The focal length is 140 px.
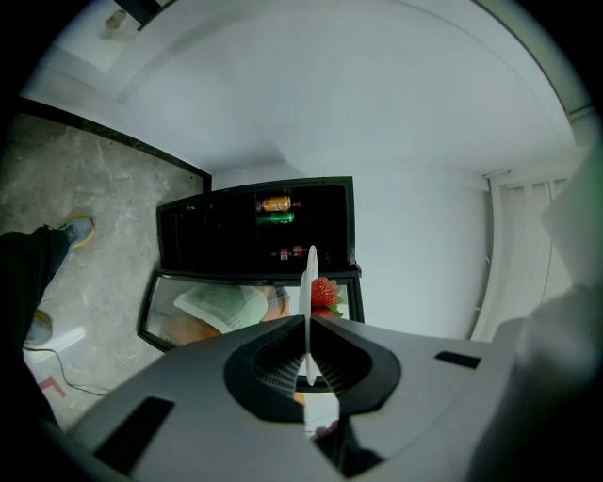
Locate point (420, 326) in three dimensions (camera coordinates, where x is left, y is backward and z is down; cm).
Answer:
(-97.1, -86.7, 69.6)

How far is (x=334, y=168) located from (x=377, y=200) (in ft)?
1.14

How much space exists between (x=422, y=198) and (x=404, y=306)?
0.80 m

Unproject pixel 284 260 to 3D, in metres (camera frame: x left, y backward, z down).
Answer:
(0.081, -0.608, 0.080)

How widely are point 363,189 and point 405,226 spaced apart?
385 millimetres

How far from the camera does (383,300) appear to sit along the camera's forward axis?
904 mm

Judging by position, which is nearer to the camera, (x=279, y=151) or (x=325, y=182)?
(x=325, y=182)

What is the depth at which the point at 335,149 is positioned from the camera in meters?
0.72

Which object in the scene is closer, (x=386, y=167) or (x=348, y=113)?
(x=348, y=113)

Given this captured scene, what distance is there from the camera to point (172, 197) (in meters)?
0.76

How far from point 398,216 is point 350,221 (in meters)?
0.60

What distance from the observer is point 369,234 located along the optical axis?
2.901ft

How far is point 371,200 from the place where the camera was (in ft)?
2.80

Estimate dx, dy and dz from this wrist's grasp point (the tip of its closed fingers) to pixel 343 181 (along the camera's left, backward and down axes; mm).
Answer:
(-135, -357, -268)

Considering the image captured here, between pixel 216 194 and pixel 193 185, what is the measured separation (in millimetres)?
657

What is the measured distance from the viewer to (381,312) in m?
0.91

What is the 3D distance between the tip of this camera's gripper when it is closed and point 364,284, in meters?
0.95

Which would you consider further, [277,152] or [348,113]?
[277,152]

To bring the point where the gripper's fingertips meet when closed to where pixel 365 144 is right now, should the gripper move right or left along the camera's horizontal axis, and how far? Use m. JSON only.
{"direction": "right", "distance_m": 0.334}

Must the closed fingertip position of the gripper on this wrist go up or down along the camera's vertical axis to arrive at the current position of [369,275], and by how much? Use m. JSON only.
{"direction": "down", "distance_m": 0.177}

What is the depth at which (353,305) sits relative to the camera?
38.4cm

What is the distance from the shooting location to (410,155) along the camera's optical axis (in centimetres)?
68.4

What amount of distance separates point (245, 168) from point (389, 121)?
93.0 cm

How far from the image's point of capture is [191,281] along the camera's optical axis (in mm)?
553

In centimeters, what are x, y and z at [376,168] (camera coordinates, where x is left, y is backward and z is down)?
(-48.3, -81.4, -48.2)
